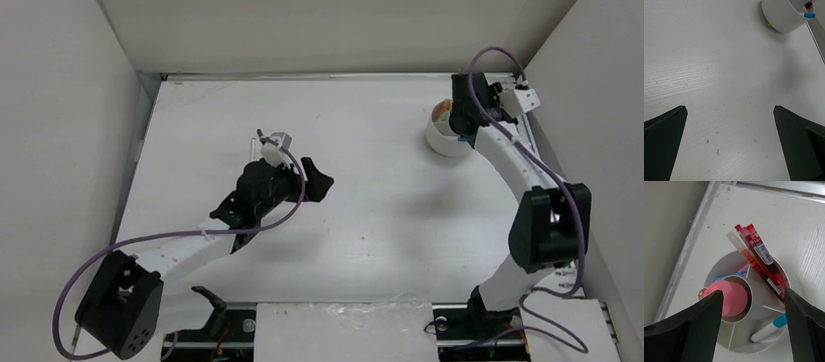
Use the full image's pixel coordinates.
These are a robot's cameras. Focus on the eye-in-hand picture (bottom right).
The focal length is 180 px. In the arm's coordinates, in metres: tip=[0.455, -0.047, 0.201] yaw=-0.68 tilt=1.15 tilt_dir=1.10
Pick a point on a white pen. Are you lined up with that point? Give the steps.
White pen: at (736, 243)
Going straight down, the gripper lands at: (803, 303)
Error right in the image ≈ -0.055 m
Error up in the image ≈ 0.073 m
Image right, in the arm's axes = (cos(yaw), sin(yaw)) = (cos(-0.68), sin(-0.68)) = (0.778, -0.629)
Image up, in the arm's axes = (-sin(yaw), cos(yaw)) = (0.629, 0.778)
Move = error right × image right + error up × image up = -0.055 × (0.778, -0.629) + 0.073 × (0.629, 0.778) = (0.003, 0.091) m
Target = tip + move = (0.455, -0.047) + (0.003, 0.091) = (0.458, 0.044) m
Distance to move = √(0.003² + 0.091²) = 0.091 m
Lined up (within 0.02 m)? 0.091 ≥ 0.02, so no
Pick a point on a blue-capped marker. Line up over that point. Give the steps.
Blue-capped marker: at (770, 329)
Going straight down, the gripper lands at: (803, 303)
Error right in the image ≈ -0.026 m
Error up in the image ≈ -0.036 m
Image right, in the arm's axes = (cos(yaw), sin(yaw)) = (cos(-0.68), sin(-0.68)) = (0.778, -0.629)
Image up, in the arm's axes = (-sin(yaw), cos(yaw)) = (0.629, 0.778)
Move = error right × image right + error up × image up = -0.026 × (0.778, -0.629) + (-0.036) × (0.629, 0.778) = (-0.043, -0.012) m
Target = tip + move = (0.455, -0.047) + (-0.043, -0.012) = (0.412, -0.059) m
Distance to move = √((-0.043)² + (-0.012)²) = 0.045 m
Lined up before the move (within 0.02 m)? 0.045 ≥ 0.02, so no
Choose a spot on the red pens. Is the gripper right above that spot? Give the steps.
Red pens: at (763, 266)
Going straight down, the gripper lands at: (803, 303)
Error right in the image ≈ -0.029 m
Error up in the image ≈ 0.045 m
Image right, in the arm's axes = (cos(yaw), sin(yaw)) = (cos(-0.68), sin(-0.68)) = (0.778, -0.629)
Image up, in the arm's axes = (-sin(yaw), cos(yaw)) = (0.629, 0.778)
Move = error right × image right + error up × image up = -0.029 × (0.778, -0.629) + 0.045 × (0.629, 0.778) = (0.006, 0.053) m
Target = tip + move = (0.455, -0.047) + (0.006, 0.053) = (0.461, 0.006) m
Distance to move = √(0.006² + 0.053²) = 0.053 m
Lined up (within 0.02 m)? 0.053 ≥ 0.02, so no
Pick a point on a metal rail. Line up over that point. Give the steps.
Metal rail: at (805, 186)
Going straight down, the gripper lands at: (803, 303)
Error right in the image ≈ 0.018 m
Error up in the image ≈ 0.228 m
Image right, in the arm's axes = (cos(yaw), sin(yaw)) = (cos(-0.68), sin(-0.68)) = (0.778, -0.629)
Image up, in the arm's axes = (-sin(yaw), cos(yaw)) = (0.629, 0.778)
Move = error right × image right + error up × image up = 0.018 × (0.778, -0.629) + 0.228 × (0.629, 0.778) = (0.157, 0.166) m
Target = tip + move = (0.455, -0.047) + (0.157, 0.166) = (0.612, 0.119) m
Distance to move = √(0.157² + 0.166²) = 0.228 m
Lined up before the move (within 0.02 m)? 0.228 ≥ 0.02, so no
